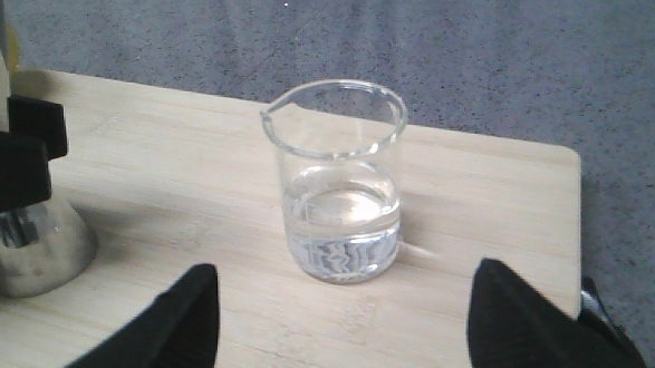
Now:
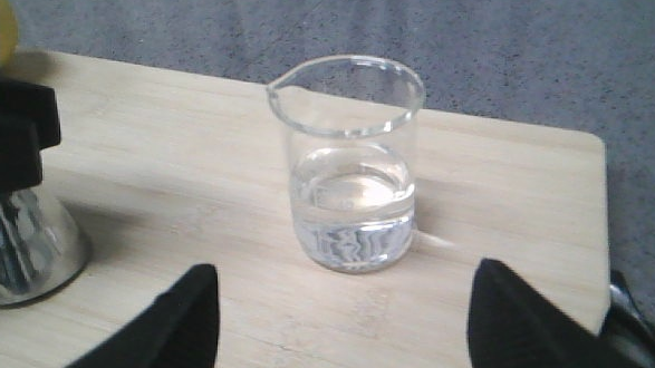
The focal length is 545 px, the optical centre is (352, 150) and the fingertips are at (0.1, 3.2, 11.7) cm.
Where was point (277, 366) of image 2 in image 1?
out of view
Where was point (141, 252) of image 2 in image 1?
[141, 266]
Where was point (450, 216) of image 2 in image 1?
[433, 228]
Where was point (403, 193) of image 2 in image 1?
[389, 208]
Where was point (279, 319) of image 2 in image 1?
[273, 328]
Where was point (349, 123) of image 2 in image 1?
[339, 140]
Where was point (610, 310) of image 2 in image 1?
[581, 315]
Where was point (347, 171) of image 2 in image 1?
[337, 187]
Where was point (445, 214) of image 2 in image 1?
[429, 226]
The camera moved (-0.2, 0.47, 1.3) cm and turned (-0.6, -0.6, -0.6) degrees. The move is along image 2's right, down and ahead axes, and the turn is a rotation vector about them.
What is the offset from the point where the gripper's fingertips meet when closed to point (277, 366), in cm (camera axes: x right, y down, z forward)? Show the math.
Same point in image 1: out of view, so can't triangulate
Depth by eye ≈ 15.8 cm
Right of the camera = (x − centre x) × depth ÷ focal length = (277 − 352) × 15.8 ÷ 545 = -2.2 cm
Down from the camera = (y − centre y) × depth ÷ focal length = (366 − 150) × 15.8 ÷ 545 = 6.3 cm
From the fingertips = (right, down, depth) − fingertips = (-2.2, 6.3, 15.8) − (0.1, 3.2, 11.7) = (-2.3, 3.1, 4.1) cm
Is that point where the fingertips would close? no
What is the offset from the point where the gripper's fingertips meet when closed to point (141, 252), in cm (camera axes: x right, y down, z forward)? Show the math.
Same point in image 1: (141, 266)
Lens distortion: small
With the camera's turn undone = (141, 266) rotated by (0.6, 0.6, 0.6) degrees = (147, 257)
Shift in x = 147 − 141 = 6 px, too small to triangulate
Depth by eye ≈ 19.9 cm
Right of the camera = (x − centre x) × depth ÷ focal length = (141 − 352) × 19.9 ÷ 545 = -7.7 cm
Down from the camera = (y − centre y) × depth ÷ focal length = (252 − 150) × 19.9 ÷ 545 = 3.7 cm
From the fingertips = (right, down, depth) − fingertips = (-7.7, 3.7, 19.9) − (0.1, 3.2, 11.7) = (-7.8, 0.5, 8.2) cm
Is that point where the fingertips would close? no
